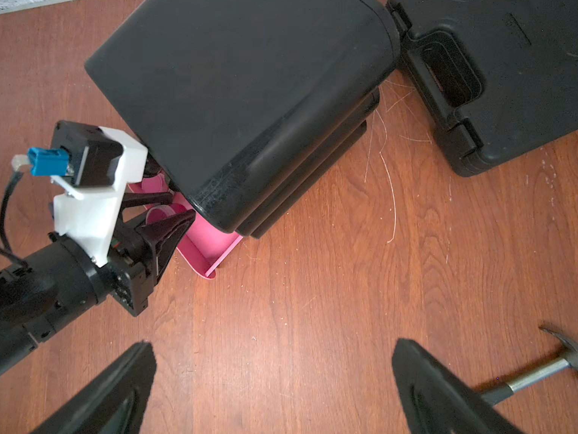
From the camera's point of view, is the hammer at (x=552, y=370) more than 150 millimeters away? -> Yes.
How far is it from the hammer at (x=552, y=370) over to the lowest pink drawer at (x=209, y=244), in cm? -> About 42.3 centimeters.
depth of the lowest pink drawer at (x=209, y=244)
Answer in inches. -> About 14.0 inches.
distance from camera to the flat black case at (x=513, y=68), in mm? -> About 285 millimeters.
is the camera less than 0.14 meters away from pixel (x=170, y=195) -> No.
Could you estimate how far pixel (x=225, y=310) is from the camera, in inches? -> About 13.6 inches.
